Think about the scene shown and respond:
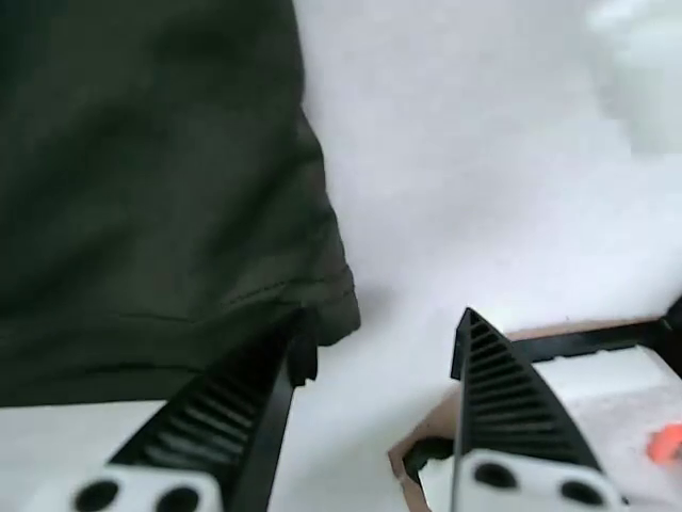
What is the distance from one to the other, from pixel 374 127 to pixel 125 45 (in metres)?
0.057

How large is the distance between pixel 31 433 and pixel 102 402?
2.8 cm

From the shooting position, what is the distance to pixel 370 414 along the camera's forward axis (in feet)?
0.562

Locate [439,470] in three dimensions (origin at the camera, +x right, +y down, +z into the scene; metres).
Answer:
(0.038, 0.082, 0.186)

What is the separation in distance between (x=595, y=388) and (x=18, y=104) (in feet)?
0.577

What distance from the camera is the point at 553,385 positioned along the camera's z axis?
0.514ft

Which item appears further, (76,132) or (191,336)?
(191,336)

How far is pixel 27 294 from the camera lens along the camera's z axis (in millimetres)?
128

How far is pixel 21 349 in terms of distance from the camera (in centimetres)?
13.7

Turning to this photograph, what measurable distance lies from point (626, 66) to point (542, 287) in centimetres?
6.5

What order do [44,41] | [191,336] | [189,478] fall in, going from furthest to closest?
[191,336] → [44,41] → [189,478]

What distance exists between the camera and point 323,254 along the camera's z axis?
0.420 ft

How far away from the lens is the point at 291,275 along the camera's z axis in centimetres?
13.1

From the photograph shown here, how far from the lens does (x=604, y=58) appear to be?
11.5cm

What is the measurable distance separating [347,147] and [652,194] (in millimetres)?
89

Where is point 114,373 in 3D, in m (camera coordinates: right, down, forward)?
(-0.069, 0.036, 0.148)

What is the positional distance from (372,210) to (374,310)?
3.4 cm

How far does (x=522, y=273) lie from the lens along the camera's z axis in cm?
14.6

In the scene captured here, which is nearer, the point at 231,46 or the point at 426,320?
the point at 231,46

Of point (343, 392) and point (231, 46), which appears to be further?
point (343, 392)

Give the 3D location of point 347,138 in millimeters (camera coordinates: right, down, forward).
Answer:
(2, -29, 118)

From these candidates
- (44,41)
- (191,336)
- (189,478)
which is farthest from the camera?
(191,336)

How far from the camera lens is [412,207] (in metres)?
0.130
